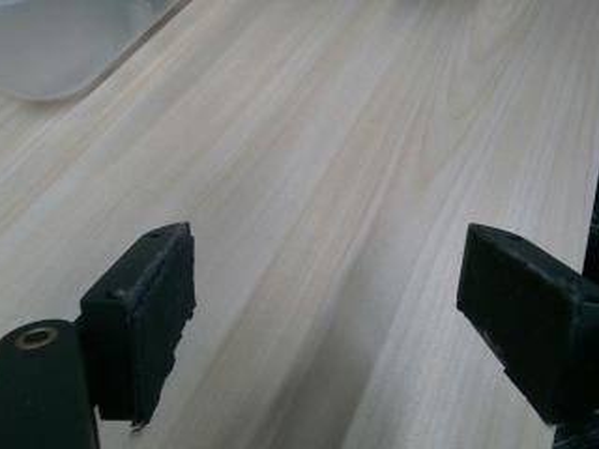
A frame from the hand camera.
Query: How far off is the container at (36, 64) from whoever took this picture? Roughly is fine.
Result: approx. 132 millimeters
Query: From this vantage point, how far off is the spot at (152, 73)? Roughly is fine.
Result: approx. 172 millimeters
Query: Tell me the distance from the viewpoint to the spot at (94, 144). Roughly is fine.
Result: approx. 153 millimeters
Query: Quick sanity check: the spot at (480, 68) more than 100 millimeters out from the camera?
Result: yes
Query: For this image, determine the depth of the spot at (307, 298). Roughly is fine.
Result: approx. 139 millimeters
Query: what depth is the spot at (382, 206) at
Roughly is fine.
Result: approx. 159 millimeters
